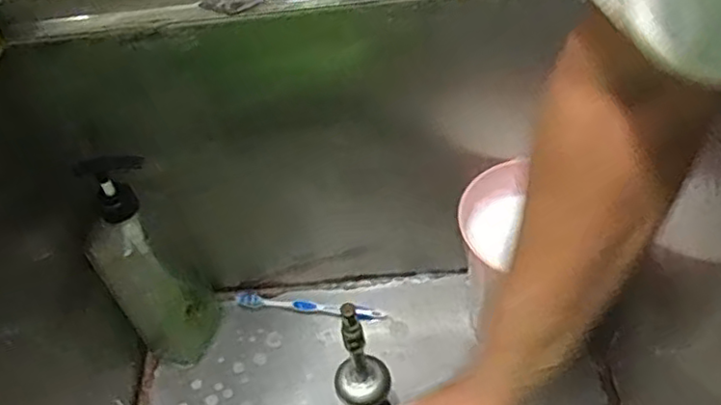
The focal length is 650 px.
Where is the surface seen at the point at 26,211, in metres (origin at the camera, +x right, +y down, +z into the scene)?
(-0.312, 0.009, 0.609)

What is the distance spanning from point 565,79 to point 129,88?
0.382 metres

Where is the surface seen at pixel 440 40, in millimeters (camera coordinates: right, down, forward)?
(69, -141, 568)

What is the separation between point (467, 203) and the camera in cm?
67.0

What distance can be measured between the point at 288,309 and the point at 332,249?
0.092 m

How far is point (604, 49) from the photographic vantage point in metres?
0.357

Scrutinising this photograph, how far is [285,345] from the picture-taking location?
2.566ft

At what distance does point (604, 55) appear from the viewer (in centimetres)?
35.8

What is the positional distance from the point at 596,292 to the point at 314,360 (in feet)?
1.392

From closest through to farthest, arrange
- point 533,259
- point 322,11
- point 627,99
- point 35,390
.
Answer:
1. point 627,99
2. point 533,259
3. point 322,11
4. point 35,390

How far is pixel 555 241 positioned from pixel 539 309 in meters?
0.048

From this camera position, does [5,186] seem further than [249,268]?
No

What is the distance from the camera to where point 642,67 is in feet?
1.175

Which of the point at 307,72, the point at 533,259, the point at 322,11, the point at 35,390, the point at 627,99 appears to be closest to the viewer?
the point at 627,99

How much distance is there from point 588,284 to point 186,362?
528 millimetres

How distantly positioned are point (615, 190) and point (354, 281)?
1.615 feet

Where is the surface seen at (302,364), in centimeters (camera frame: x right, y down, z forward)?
(-6.8, 18.9, 76.5)

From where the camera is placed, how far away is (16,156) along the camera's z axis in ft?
1.892

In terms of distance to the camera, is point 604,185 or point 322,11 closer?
point 604,185

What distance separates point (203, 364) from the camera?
77.4cm

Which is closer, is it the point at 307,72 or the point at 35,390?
the point at 307,72

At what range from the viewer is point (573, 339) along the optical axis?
435 mm

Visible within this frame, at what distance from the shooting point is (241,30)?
54.5 centimetres
